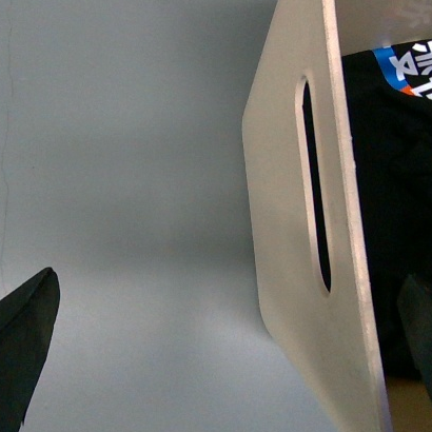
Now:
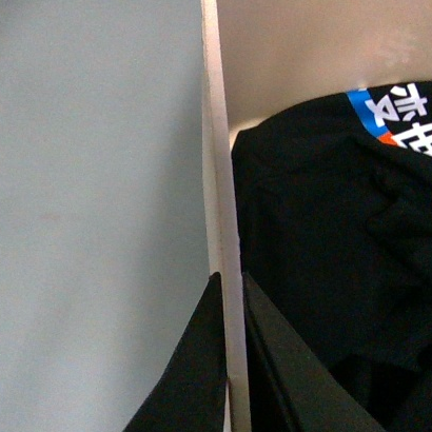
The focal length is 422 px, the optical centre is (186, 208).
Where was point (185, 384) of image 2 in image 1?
on the gripper
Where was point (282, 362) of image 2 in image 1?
on the gripper
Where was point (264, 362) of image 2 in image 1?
on the gripper
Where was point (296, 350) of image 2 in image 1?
on the gripper
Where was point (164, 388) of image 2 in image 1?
on the gripper
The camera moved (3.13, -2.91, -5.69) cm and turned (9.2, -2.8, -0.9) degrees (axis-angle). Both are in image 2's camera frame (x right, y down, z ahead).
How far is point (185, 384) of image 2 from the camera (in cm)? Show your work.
In image 1: it moves with the camera, so can't triangulate
Depth by eye ≈ 6.5 cm
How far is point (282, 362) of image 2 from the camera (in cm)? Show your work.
In image 1: it moves with the camera, so can't triangulate
Depth by eye ≈ 6.9 cm
